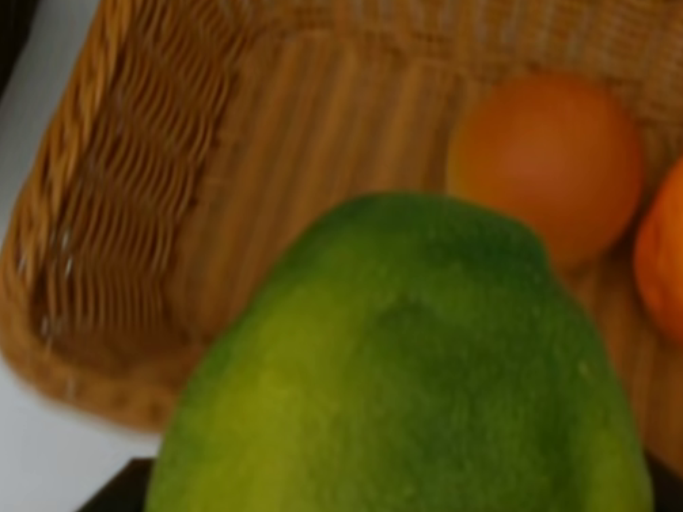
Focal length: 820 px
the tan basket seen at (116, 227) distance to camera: 0.285 m
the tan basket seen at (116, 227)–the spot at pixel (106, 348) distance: 0.045 m
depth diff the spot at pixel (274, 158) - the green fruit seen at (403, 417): 0.241 m
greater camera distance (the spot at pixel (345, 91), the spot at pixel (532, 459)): The spot at pixel (345, 91)
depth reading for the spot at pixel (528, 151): 0.269 m
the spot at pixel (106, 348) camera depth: 0.263 m
